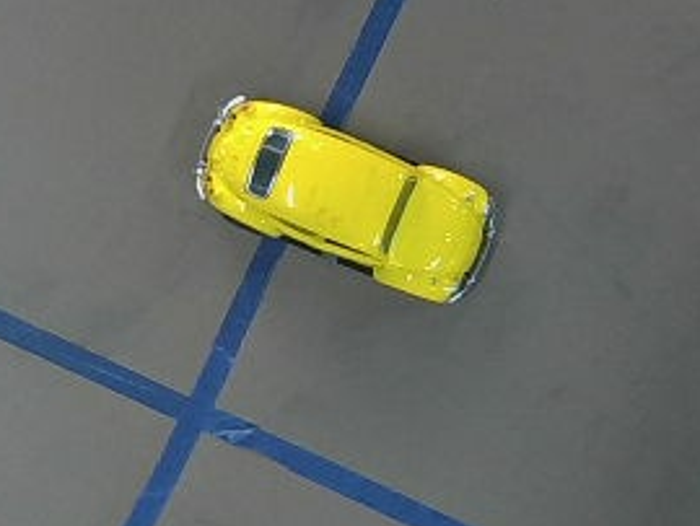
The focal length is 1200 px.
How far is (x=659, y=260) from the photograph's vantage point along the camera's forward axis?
478 millimetres

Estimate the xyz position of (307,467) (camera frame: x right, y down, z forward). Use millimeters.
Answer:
(-17, 79, 463)

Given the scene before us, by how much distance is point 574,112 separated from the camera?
47.2 centimetres

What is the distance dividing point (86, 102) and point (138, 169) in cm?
3.2

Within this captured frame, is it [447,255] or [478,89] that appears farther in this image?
[478,89]

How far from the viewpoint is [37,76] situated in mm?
442

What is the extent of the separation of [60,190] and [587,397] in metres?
0.22

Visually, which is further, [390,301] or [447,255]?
[390,301]

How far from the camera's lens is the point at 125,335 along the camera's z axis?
45.1 centimetres

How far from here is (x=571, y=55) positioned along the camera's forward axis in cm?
47.0

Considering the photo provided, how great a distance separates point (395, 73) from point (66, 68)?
12.5cm

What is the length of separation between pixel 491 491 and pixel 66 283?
184mm

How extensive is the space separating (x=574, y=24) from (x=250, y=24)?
0.12 m

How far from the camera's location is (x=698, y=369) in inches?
19.00

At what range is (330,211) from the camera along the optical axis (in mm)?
424

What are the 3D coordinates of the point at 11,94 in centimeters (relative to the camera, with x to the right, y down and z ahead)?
(-12.6, -6.3, 44.1)

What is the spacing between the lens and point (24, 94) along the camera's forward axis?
17.38 inches

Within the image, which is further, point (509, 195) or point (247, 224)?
point (509, 195)

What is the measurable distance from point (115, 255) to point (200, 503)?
3.98 inches

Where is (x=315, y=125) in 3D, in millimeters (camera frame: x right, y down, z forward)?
(-13, -51, 443)

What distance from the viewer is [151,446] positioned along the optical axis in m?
0.45
